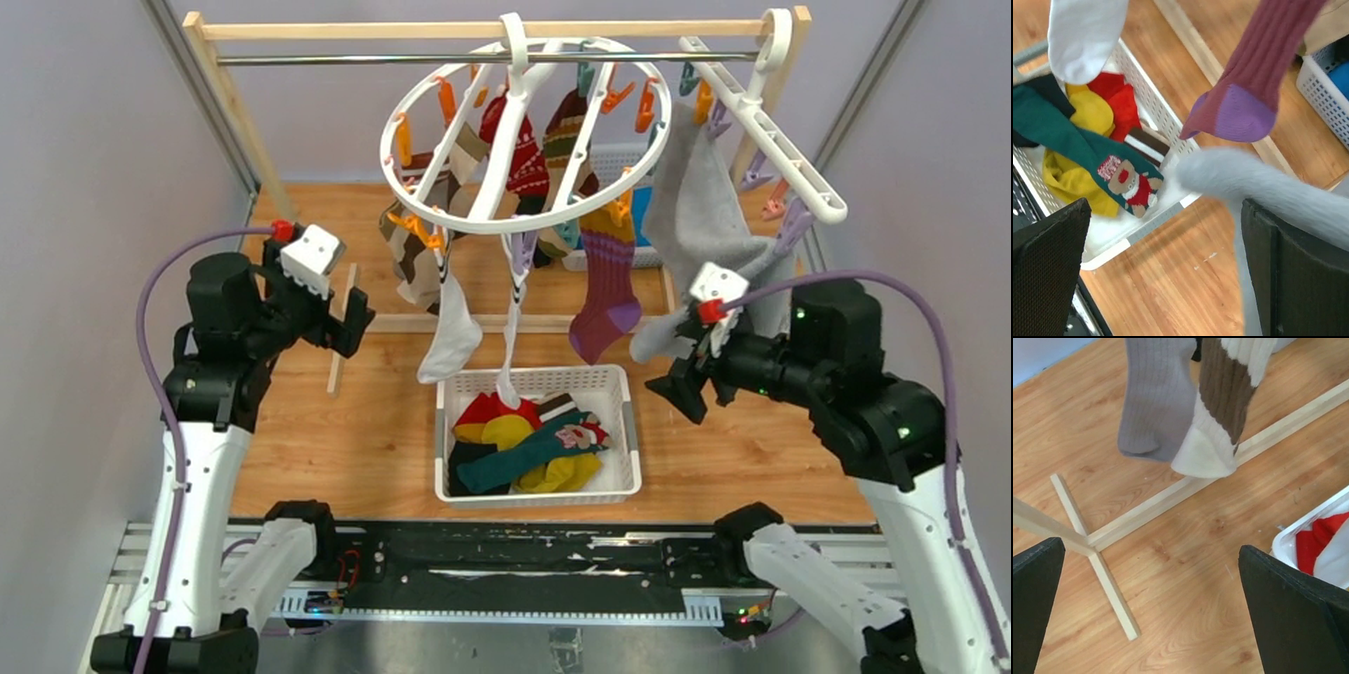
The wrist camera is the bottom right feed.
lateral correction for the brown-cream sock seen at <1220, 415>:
right
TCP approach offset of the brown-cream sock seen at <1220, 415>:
0.074 metres
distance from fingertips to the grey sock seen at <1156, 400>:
0.153 metres
